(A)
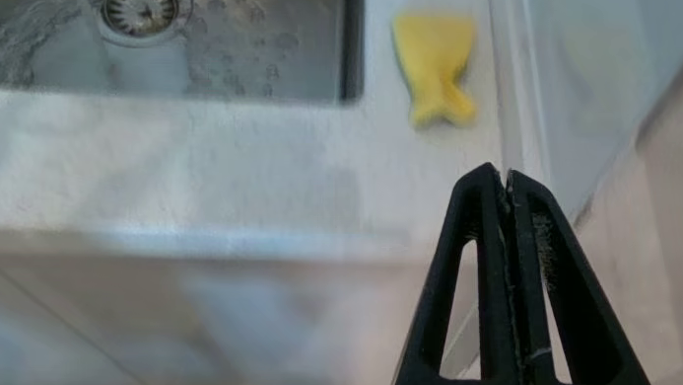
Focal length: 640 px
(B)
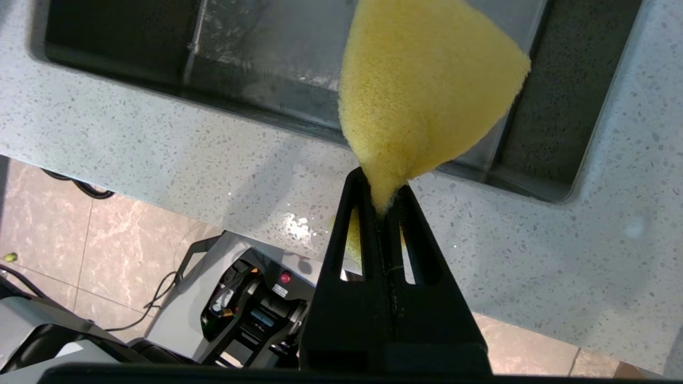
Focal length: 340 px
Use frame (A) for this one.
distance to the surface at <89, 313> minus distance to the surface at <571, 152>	25.4 centimetres
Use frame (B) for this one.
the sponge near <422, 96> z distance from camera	10.3 centimetres
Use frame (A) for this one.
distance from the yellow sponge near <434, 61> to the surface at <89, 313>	38.3 centimetres
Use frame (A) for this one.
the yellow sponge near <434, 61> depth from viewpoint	46.6 centimetres
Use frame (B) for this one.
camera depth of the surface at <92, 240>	138.7 centimetres
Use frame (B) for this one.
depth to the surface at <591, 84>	28.4 centimetres
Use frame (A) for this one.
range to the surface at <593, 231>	36.0 centimetres
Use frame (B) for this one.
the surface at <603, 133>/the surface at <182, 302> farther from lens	The surface at <182, 302>
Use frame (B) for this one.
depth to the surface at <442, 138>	10.8 centimetres
